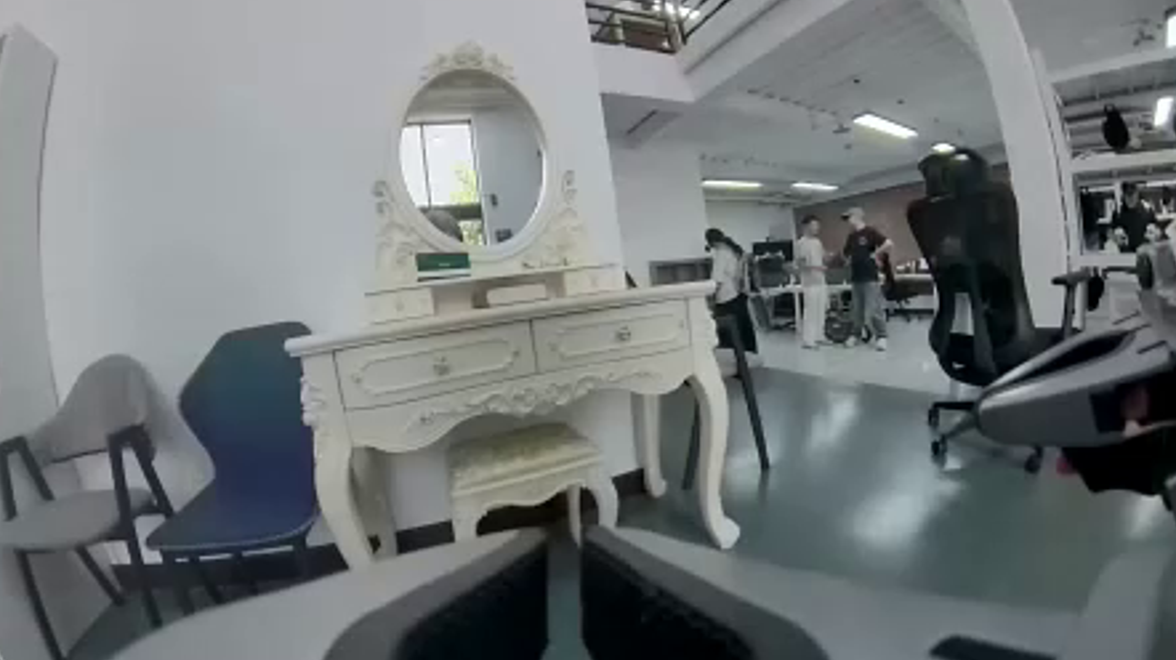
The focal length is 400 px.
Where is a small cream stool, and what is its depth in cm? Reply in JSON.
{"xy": [522, 467], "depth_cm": 79.2}
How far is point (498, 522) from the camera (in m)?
1.12
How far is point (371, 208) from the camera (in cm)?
94.1
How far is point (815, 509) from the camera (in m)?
0.98
